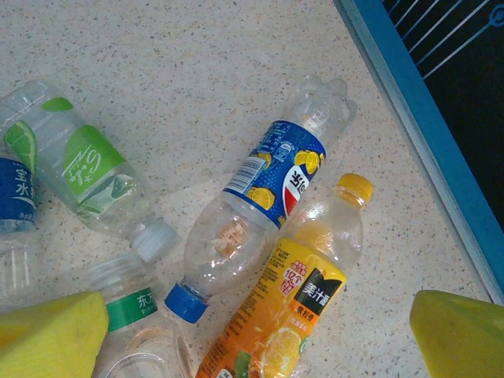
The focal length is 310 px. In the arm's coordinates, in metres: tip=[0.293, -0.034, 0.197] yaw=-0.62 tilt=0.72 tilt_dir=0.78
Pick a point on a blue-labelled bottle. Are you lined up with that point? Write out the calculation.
Blue-labelled bottle: at (276, 177)
Spot straight below the gripper: (229, 285)
Error right in the picture: about 0.034 m
Error up in the picture: about 0.080 m
Picture right, in the arm's axes = (cos(yaw), sin(yaw)) = (cos(-0.62), sin(-0.62)) = (0.814, -0.581)
Picture up, in the arm's axes = (-sin(yaw), cos(yaw)) = (0.581, 0.814)
Move = error right * picture right + error up * picture up = 0.034 * (0.814, -0.581) + 0.080 * (0.581, 0.814) = (0.074, 0.045) m
Target = tip + move = (0.293, -0.034) + (0.074, 0.045) = (0.367, 0.011) m
Length of the move = sqrt(0.074^2 + 0.045^2) = 0.087 m
Lined up (within 0.02 m)? 0.087 >= 0.02, so no
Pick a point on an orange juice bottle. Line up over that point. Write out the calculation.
Orange juice bottle: at (310, 291)
Spot straight below the gripper: (229, 285)
Error right in the picture: about 0.057 m
Error up in the picture: about -0.005 m
Picture right, in the arm's axes = (cos(yaw), sin(yaw)) = (cos(-0.62), sin(-0.62)) = (0.814, -0.581)
Picture up, in the arm's axes = (-sin(yaw), cos(yaw)) = (0.581, 0.814)
Move = error right * picture right + error up * picture up = 0.057 * (0.814, -0.581) + (-0.005) * (0.581, 0.814) = (0.043, -0.037) m
Target = tip + move = (0.293, -0.034) + (0.043, -0.037) = (0.336, -0.071) m
Length of the move = sqrt(0.043^2 + (-0.037)^2) = 0.057 m
Already lined up (within 0.02 m)? 0.057 >= 0.02, so no
